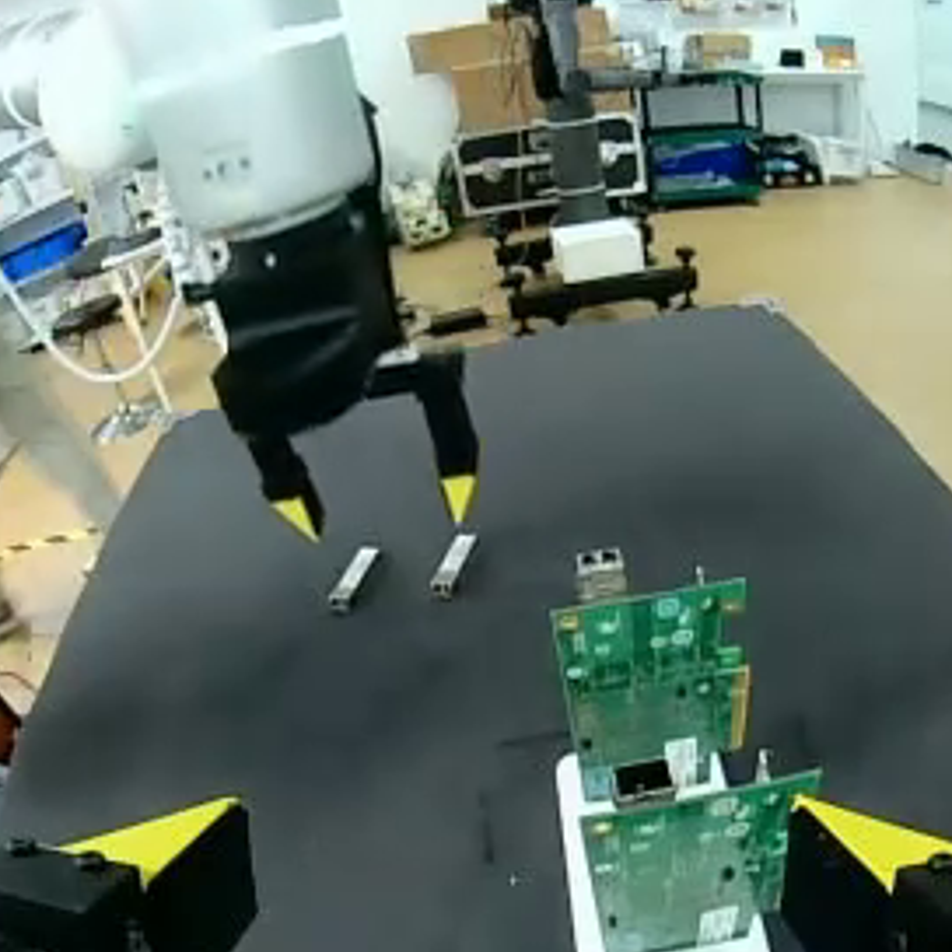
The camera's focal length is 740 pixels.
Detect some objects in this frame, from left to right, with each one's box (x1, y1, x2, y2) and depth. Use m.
green circuit board: [553, 578, 749, 798]; 0.255 m
cardboard box: [686, 32, 752, 66]; 2.964 m

